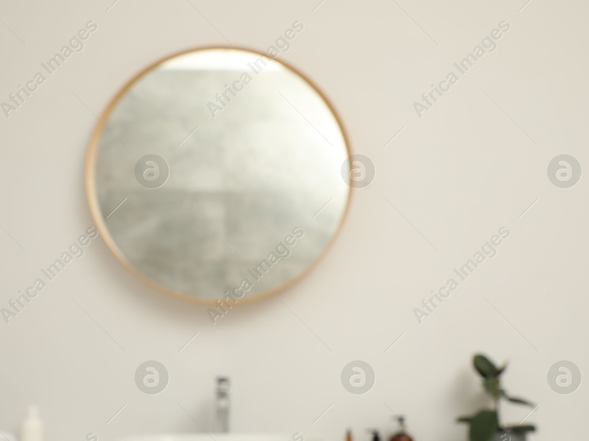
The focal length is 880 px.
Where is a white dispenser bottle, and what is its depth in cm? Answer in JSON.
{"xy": [32, 437], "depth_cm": 195.3}
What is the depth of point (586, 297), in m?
2.118
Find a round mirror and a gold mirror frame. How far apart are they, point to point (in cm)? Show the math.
Round mirror: pixel (217, 174), depth ≈ 208.7 cm
Gold mirror frame: pixel (96, 205), depth ≈ 207.4 cm
Difference across the image ≈ 29.6 cm
Depth difference = 208.7 − 207.4 = 1.3 cm
Total distance = √(difference across the image² + depth difference²) = √(29.6² + 1.3²) = 29.6 cm
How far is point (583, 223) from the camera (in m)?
2.134
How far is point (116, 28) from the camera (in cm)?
213.3
